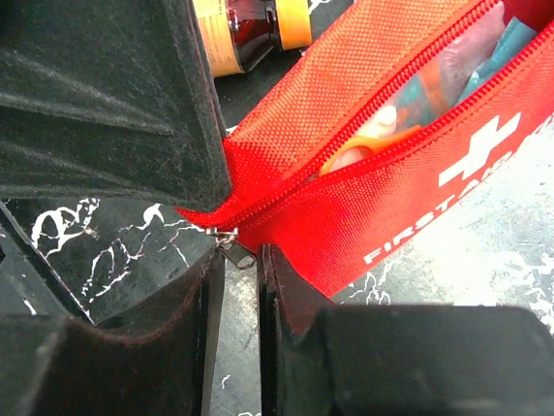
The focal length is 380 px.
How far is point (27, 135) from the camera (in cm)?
8.1
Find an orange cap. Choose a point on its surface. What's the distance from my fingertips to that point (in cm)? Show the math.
Where the fingertips would meet: at (240, 251), depth ~ 14.9 cm
Orange cap: at (292, 1), depth ~ 19.0 cm
Ahead = object depth - fingertip depth = 19.0 - 14.9 = 4.1 cm
Right of the fingertips ~ 2.4 cm
Down from the fingertips ~ -12.1 cm
Distance = sqrt(ahead**2 + right**2 + down**2) = sqrt(4.1**2 + 2.4**2 + (-12.1)**2) = 13.0 cm
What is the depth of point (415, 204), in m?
0.159
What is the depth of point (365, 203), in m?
0.141
